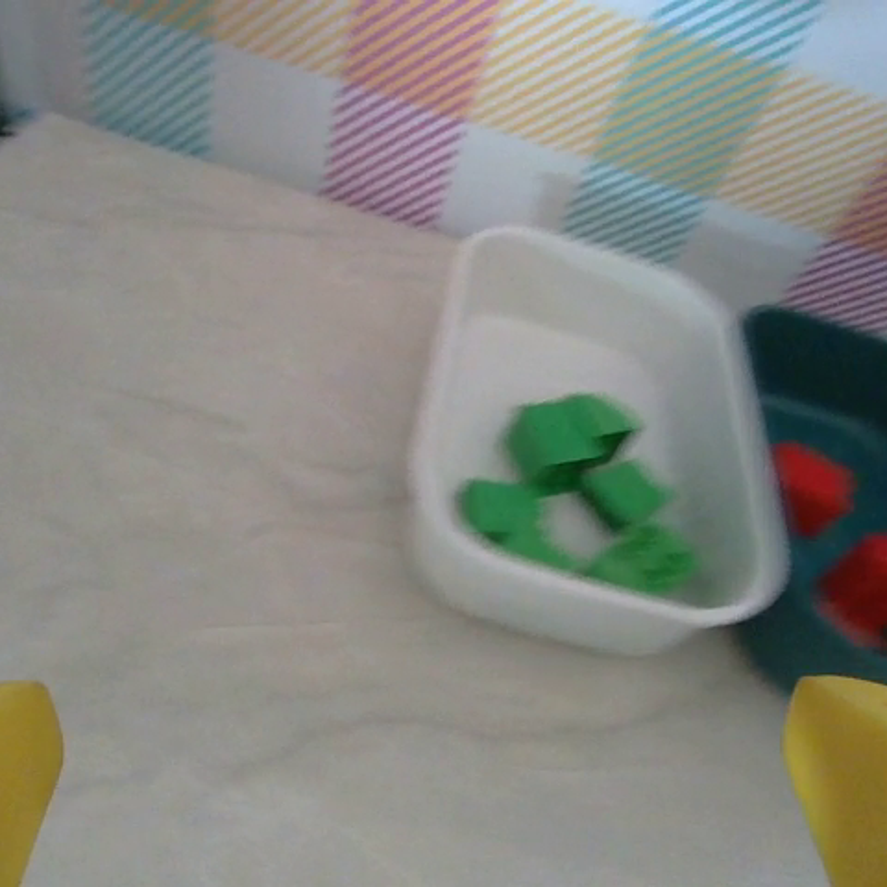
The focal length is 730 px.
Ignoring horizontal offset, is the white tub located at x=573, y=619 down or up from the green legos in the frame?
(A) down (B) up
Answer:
A
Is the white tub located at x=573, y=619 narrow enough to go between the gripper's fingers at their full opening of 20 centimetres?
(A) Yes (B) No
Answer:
A
